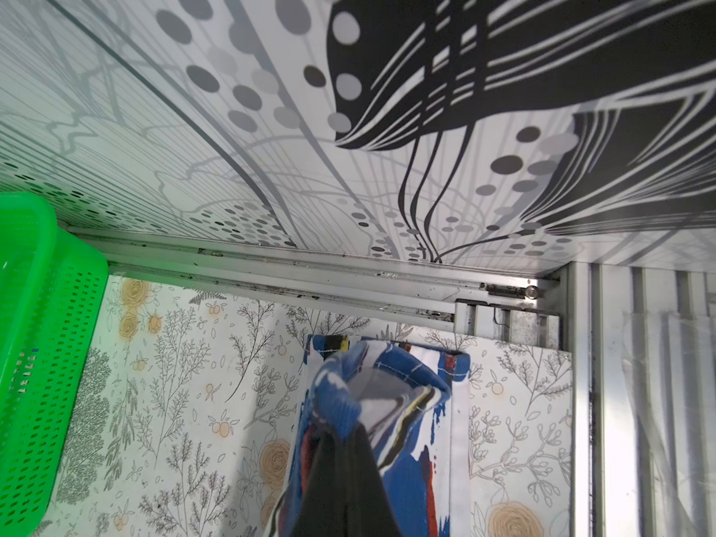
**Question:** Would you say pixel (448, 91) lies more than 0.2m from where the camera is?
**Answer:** No

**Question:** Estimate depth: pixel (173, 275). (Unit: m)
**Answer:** Approx. 0.389m

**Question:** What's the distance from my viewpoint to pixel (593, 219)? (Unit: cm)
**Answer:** Approx. 19.7cm

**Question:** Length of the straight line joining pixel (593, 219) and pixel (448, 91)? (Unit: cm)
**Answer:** Approx. 14.1cm

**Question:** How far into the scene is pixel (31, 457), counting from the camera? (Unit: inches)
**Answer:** Approx. 11.6in

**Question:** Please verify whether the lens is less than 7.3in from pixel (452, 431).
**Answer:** No

